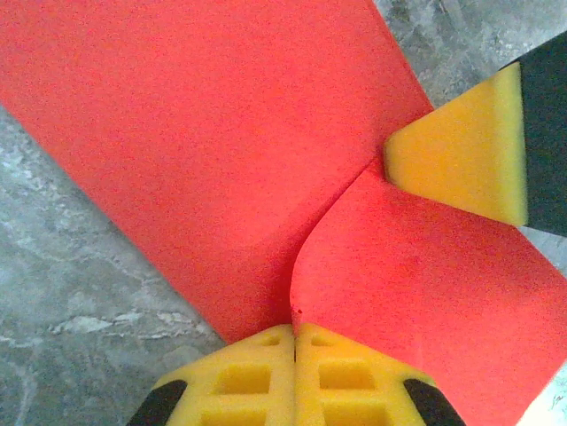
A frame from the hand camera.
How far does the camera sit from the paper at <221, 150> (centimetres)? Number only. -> 8.7
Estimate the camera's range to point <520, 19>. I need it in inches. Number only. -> 5.4
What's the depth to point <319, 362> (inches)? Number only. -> 2.8
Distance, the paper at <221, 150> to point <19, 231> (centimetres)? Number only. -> 4.6
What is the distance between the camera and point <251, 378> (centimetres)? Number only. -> 7.2
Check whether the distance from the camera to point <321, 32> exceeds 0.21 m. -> No.
